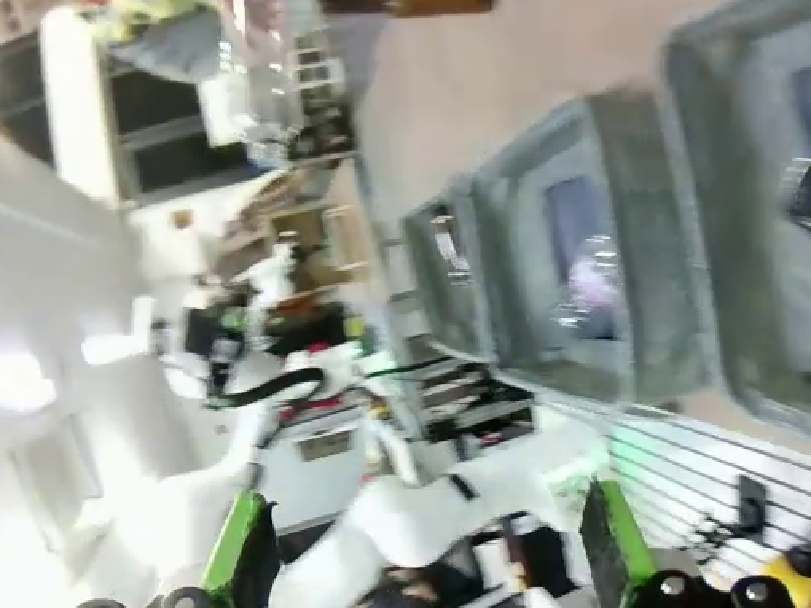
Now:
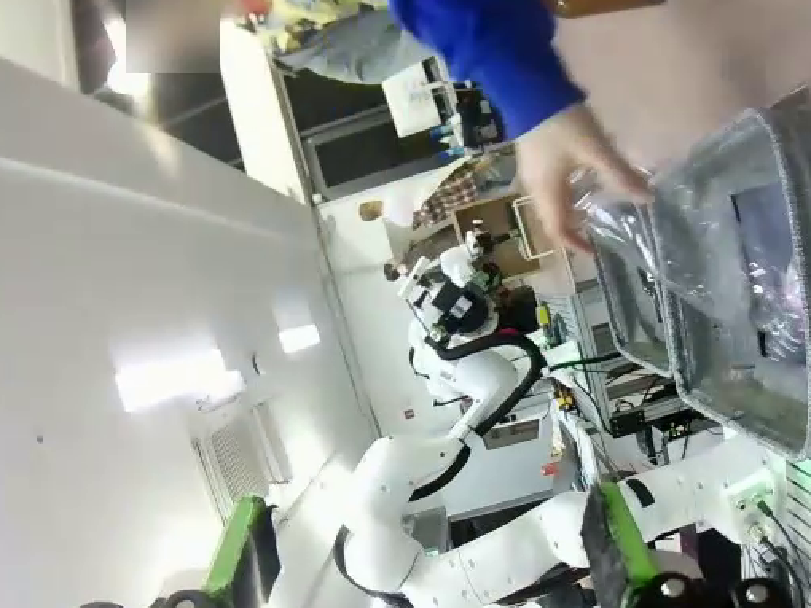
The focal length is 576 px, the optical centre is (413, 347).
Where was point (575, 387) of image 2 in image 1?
[391, 396]
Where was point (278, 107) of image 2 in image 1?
[99, 107]
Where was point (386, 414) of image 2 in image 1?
[196, 428]
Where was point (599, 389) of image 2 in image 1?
[415, 397]
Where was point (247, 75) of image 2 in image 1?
[73, 74]
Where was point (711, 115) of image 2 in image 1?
[528, 115]
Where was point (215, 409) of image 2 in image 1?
[29, 419]
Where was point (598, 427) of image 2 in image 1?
[414, 435]
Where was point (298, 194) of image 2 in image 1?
[109, 200]
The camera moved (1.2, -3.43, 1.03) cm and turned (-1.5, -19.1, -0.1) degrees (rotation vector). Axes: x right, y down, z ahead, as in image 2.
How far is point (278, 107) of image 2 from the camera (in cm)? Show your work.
In image 1: (99, 107)
Lens distortion: too large to triangulate
Depth by eye ≈ 489.2 cm
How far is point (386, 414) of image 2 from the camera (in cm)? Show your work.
In image 1: (196, 428)
Lens distortion: too large to triangulate
Depth by eye ≈ 567.6 cm
